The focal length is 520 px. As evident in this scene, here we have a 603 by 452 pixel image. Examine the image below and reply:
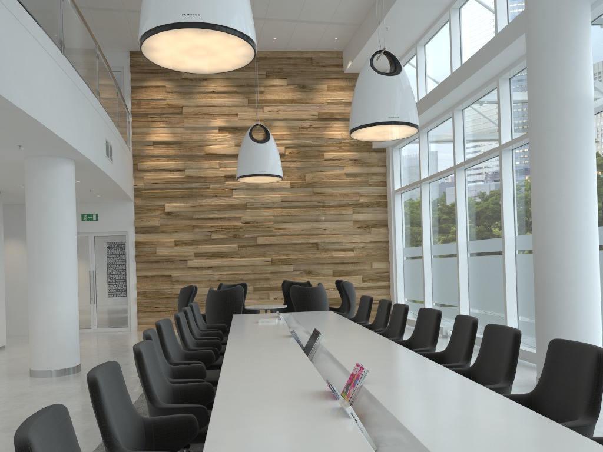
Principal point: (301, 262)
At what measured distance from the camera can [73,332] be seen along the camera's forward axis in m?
7.49

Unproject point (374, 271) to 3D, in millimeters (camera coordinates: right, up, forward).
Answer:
(1793, -233, 12874)

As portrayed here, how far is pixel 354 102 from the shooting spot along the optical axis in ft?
21.2

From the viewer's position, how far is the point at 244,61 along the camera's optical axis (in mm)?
4157

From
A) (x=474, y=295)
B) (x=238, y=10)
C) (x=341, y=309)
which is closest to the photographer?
(x=238, y=10)

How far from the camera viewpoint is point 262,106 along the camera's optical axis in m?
12.7

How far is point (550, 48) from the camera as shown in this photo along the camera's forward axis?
557cm

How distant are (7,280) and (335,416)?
39.7ft

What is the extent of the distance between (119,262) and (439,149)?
7.78 metres

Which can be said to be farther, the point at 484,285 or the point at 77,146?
the point at 484,285

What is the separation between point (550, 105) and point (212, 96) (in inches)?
348

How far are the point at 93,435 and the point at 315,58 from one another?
420 inches

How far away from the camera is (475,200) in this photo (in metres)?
9.18

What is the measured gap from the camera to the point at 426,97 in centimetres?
979

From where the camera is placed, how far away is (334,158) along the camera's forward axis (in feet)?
42.0

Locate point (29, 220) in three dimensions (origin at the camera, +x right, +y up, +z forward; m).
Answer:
(-3.82, 0.58, 7.33)

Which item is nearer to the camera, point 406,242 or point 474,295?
point 474,295

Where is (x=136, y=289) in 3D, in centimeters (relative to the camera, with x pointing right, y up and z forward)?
(-392, -66, 1244)

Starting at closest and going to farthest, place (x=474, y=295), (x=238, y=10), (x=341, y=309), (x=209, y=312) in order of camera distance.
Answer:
(x=238, y=10), (x=209, y=312), (x=474, y=295), (x=341, y=309)

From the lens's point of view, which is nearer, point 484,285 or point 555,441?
point 555,441

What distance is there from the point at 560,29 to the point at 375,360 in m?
4.22

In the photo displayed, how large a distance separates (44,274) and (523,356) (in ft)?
22.0

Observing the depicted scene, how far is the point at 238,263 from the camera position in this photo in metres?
12.6
